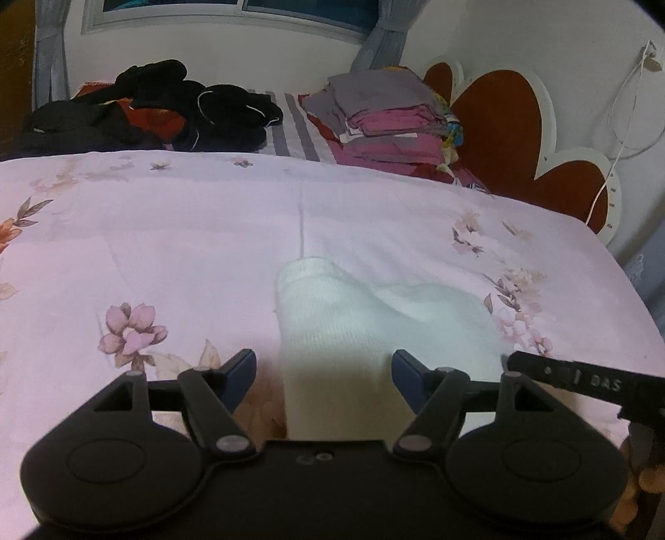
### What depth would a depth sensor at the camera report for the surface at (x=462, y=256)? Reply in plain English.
The range from the camera to the surface at (x=462, y=256) is 35.9cm.

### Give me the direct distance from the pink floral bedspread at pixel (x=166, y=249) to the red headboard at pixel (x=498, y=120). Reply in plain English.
Straight-line distance, the pink floral bedspread at pixel (x=166, y=249) to the red headboard at pixel (x=498, y=120): 141.0cm.

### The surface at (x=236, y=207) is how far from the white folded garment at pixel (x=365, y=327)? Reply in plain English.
A straight line from the white folded garment at pixel (x=365, y=327) to the surface at (x=236, y=207) would be 19.5cm long.

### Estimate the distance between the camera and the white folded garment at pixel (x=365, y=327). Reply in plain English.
The camera is separated from the white folded garment at pixel (x=365, y=327) by 17.3cm.

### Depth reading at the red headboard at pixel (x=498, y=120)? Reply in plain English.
Looking through the camera, the red headboard at pixel (x=498, y=120) is about 107.4cm away.

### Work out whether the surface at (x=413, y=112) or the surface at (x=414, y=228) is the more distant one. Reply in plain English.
Of the surface at (x=413, y=112) and the surface at (x=414, y=228), the one farther from the camera is the surface at (x=413, y=112).

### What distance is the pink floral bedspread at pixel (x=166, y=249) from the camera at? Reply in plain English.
The estimated depth of the pink floral bedspread at pixel (x=166, y=249) from the camera is 23.9cm.

